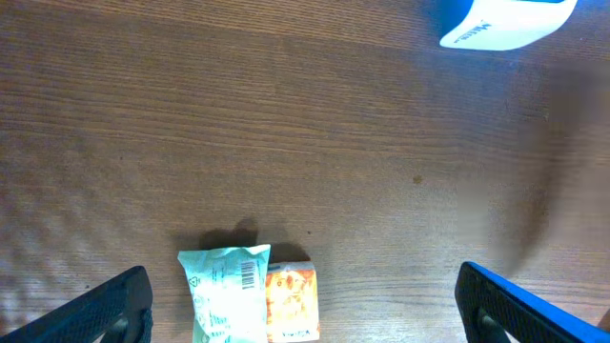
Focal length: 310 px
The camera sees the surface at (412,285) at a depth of 0.338 meters.
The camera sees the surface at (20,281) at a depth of 0.279 meters.
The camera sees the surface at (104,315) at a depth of 0.073 meters.
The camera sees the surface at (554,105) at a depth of 0.330 meters.
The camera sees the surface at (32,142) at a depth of 0.263 meters.
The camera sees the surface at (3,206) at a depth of 0.267 meters.
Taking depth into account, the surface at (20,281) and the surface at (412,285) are 0.382 meters apart.
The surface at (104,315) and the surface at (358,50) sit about 0.281 meters from each other.
